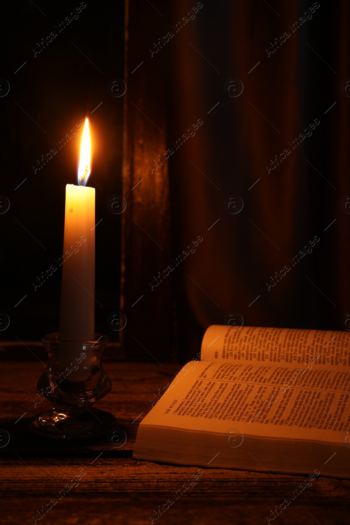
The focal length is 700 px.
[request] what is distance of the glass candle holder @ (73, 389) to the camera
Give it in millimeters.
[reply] around 419 mm
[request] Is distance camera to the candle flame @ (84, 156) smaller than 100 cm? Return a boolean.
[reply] true
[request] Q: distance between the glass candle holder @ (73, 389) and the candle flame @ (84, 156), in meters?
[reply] around 0.140 m
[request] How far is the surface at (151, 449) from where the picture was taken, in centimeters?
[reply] around 39.9 cm
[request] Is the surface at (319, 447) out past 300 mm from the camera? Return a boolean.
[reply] true
